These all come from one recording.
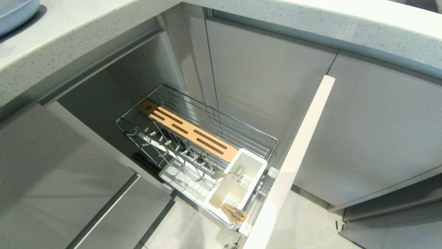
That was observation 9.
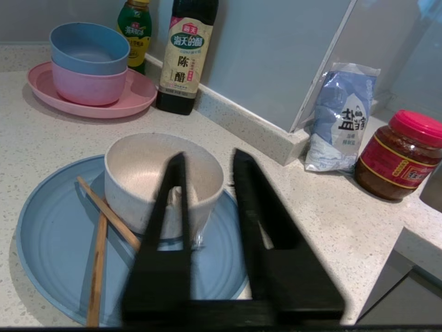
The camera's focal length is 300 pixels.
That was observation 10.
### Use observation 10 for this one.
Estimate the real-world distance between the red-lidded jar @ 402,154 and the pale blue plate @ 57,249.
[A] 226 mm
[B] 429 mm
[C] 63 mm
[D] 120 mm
B

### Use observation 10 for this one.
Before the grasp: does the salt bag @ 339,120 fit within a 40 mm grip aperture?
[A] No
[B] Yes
A

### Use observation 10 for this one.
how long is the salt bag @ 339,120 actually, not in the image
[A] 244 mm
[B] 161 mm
B

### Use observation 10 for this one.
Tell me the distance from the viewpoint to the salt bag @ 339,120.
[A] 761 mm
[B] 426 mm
B

